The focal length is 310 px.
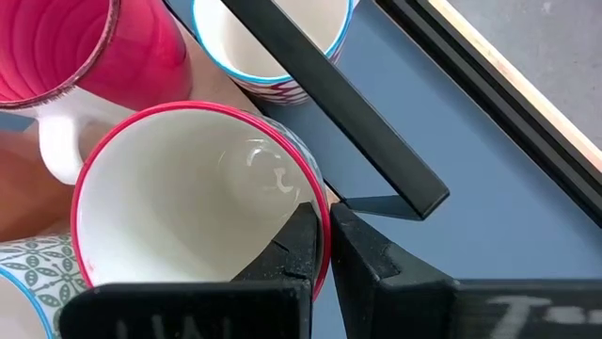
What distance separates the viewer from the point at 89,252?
111 millimetres

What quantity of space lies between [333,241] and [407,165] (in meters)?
0.032

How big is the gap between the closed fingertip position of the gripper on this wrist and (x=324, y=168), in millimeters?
159

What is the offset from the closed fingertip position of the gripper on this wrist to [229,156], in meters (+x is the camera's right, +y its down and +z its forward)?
(-0.047, -0.024, 0.053)

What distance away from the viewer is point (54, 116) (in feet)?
0.433

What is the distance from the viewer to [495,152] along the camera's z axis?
0.257 metres

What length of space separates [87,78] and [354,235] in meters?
0.126

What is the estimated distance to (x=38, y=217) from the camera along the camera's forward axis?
0.605 ft

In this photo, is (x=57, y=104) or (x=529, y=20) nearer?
(x=57, y=104)

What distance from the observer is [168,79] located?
17.1cm

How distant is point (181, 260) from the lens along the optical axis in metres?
0.136

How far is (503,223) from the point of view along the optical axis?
25.2 cm

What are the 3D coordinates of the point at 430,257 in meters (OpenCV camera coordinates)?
(0.110, 0.076, 0.257)

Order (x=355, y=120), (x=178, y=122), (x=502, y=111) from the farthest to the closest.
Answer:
(x=502, y=111) → (x=178, y=122) → (x=355, y=120)

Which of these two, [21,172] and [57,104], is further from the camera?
[21,172]

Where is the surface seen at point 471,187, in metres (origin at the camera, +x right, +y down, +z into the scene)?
(0.145, 0.018, 0.257)

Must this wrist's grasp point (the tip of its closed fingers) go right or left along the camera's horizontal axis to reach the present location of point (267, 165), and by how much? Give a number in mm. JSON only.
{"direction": "left", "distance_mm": 27}

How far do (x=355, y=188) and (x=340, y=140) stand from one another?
0.043 meters

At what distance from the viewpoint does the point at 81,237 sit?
10.9 centimetres

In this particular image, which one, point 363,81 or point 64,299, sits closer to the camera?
point 64,299

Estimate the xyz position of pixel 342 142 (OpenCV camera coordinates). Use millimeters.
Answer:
(38, -21, 267)

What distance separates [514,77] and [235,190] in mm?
240

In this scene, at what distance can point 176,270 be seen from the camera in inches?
5.20

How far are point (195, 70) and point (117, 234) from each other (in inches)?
6.37

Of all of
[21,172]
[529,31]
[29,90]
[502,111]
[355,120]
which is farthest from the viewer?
[529,31]

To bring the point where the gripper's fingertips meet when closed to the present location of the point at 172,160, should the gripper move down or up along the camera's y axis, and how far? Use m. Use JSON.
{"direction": "up", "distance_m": 0.021}

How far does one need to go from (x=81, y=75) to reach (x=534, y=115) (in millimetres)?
302
